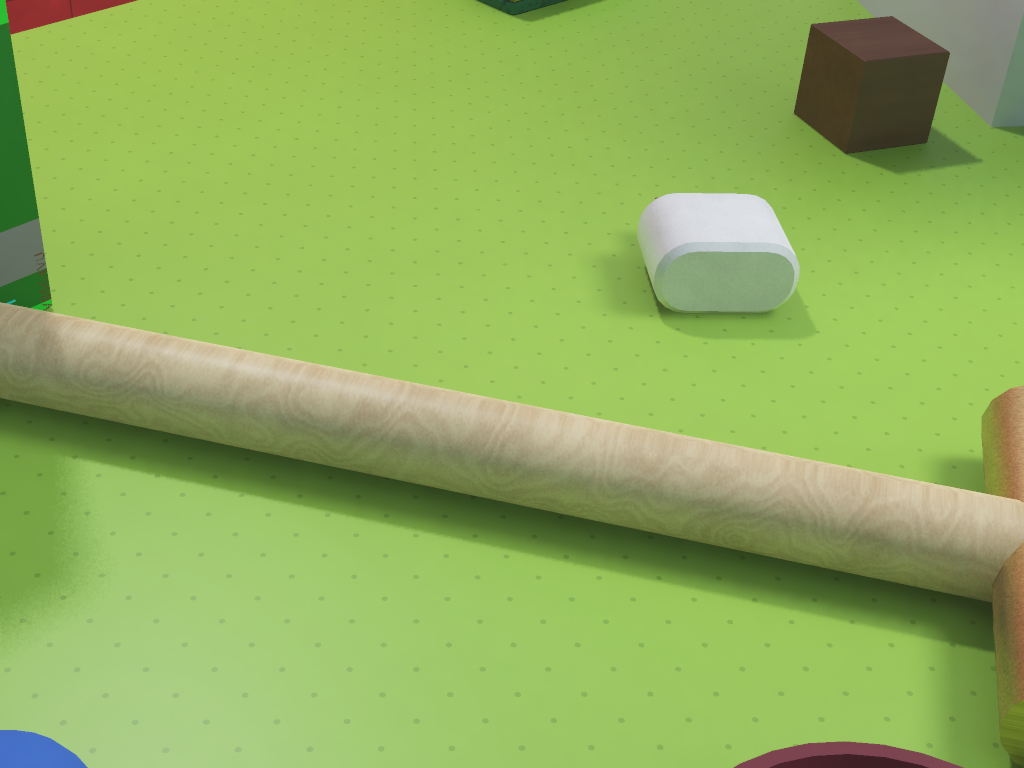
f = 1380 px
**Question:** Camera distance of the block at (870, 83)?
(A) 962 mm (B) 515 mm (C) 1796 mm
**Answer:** (B) 515 mm

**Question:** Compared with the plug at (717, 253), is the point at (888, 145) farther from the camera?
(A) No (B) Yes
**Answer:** (B) Yes

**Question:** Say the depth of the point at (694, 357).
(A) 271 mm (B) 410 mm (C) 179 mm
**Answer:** (B) 410 mm

